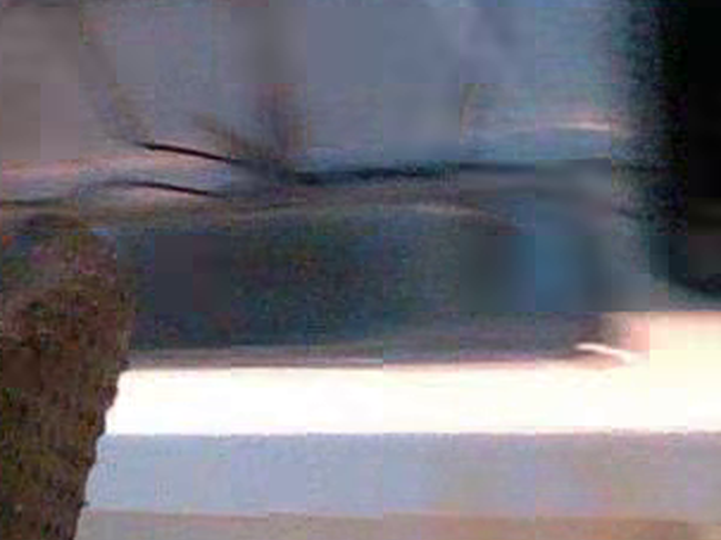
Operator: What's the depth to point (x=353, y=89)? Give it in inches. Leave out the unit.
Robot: 32.8
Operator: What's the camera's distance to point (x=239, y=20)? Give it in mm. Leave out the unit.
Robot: 822
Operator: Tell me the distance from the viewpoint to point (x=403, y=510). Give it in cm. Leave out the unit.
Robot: 33.7
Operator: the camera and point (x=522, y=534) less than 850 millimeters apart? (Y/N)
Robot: Y.
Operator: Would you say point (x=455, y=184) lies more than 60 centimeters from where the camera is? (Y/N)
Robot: Y.
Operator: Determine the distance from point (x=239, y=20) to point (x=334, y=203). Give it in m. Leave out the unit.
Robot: 0.193
